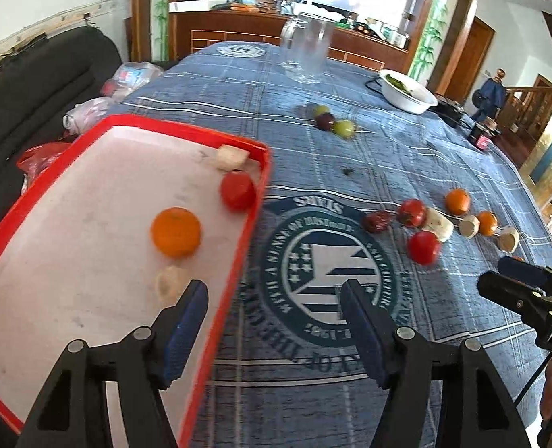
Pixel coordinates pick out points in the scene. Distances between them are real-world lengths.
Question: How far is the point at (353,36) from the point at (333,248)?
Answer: Around 115.1 cm.

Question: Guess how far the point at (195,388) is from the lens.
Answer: Around 10.2 cm.

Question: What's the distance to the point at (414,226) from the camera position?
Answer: Around 22.5 cm.

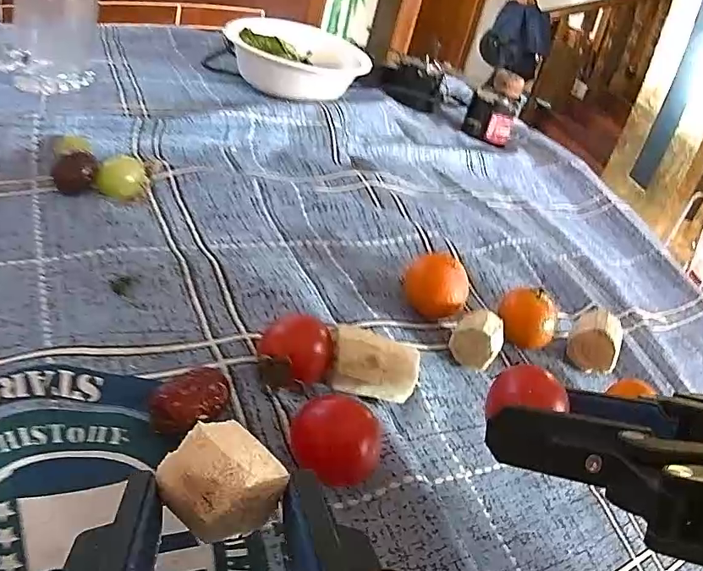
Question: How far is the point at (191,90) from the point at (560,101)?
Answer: Around 369.0 cm.

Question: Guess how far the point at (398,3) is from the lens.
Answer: Around 124.2 cm.

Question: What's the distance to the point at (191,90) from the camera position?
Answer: Around 45.0 cm.

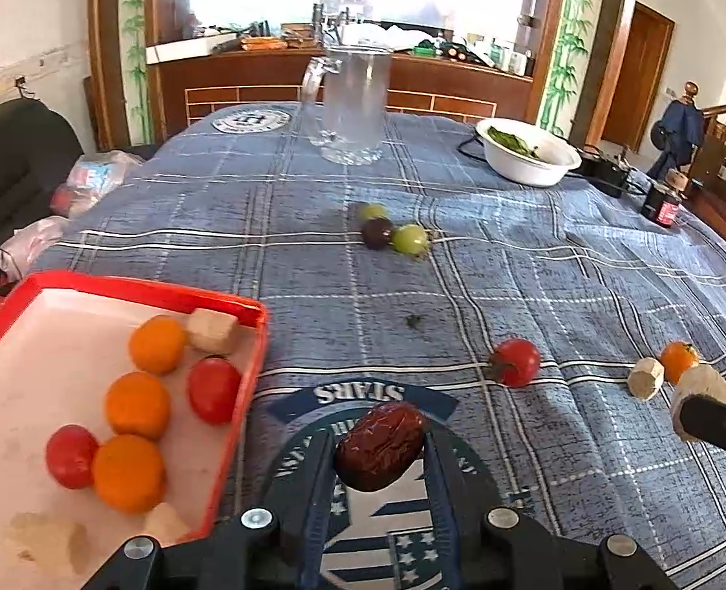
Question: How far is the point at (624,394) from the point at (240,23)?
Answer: Around 148.9 cm.

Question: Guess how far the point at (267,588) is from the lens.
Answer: Around 5.8 cm.

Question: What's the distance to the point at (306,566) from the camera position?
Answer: Around 6.4 cm.

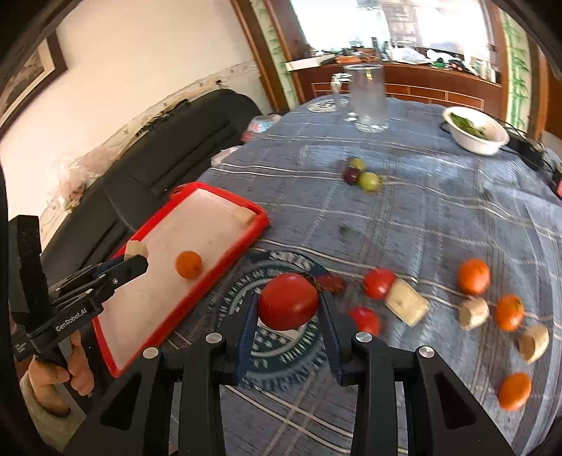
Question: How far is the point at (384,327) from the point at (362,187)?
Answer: Around 19.2 cm.

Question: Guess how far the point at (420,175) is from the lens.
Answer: Around 26.9 cm.

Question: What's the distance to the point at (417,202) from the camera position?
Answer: Around 24.1 cm.

